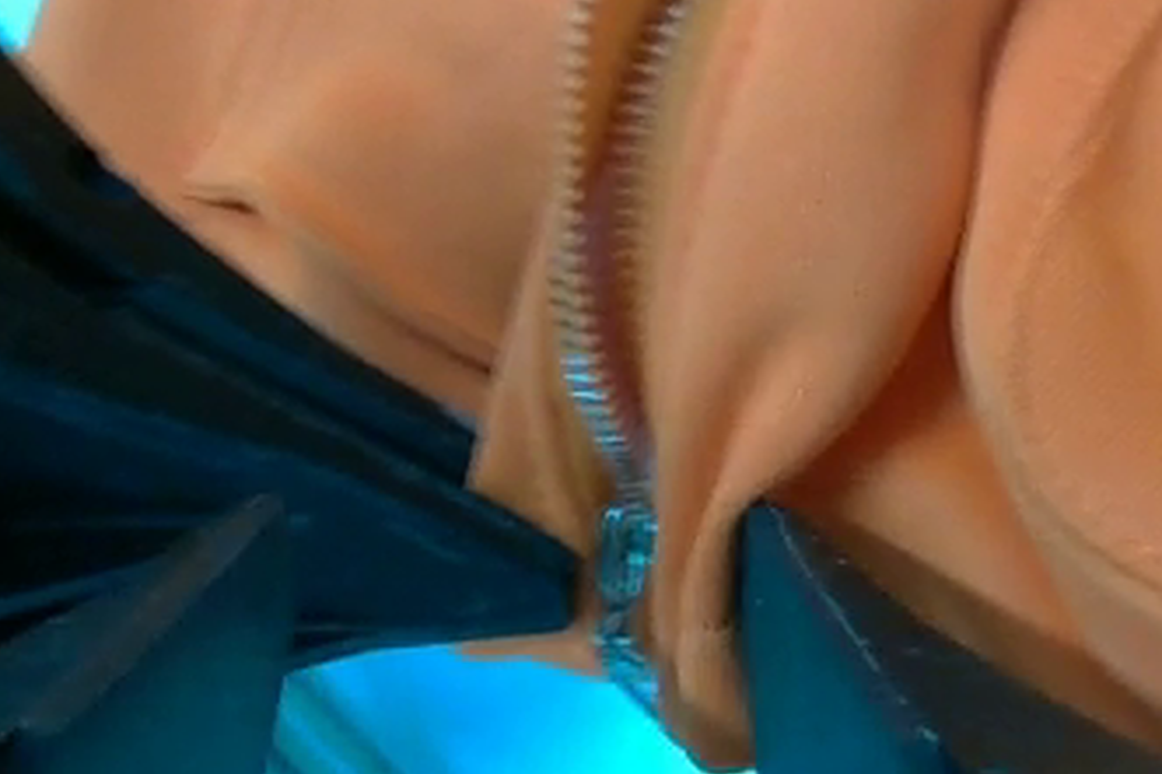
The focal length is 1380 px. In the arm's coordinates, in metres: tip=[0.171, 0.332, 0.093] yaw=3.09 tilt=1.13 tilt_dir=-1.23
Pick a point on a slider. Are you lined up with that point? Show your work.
Slider: at (628, 565)
Going straight down, the gripper lands at: (638, 532)
Error right in the image ≈ -0.007 m
Error up in the image ≈ -0.003 m
Image right, in the arm's axes = (cos(yaw), sin(yaw)) = (cos(3.09), sin(3.09)) = (-0.999, 0.052)
Image up, in the arm's axes = (-sin(yaw), cos(yaw)) = (-0.052, -0.999)
Move = error right · image right + error up · image up = -0.007 · (-0.999, 0.052) + (-0.003) · (-0.052, -0.999) = (0.007, 0.003) m
Goal = tip + move = (0.171, 0.332) + (0.007, 0.003) = (0.178, 0.335) m
Distance to move = √(0.007² + 0.003²) = 0.008 m
Lined up (within 0.02 m)? 0.008 < 0.02, so yes
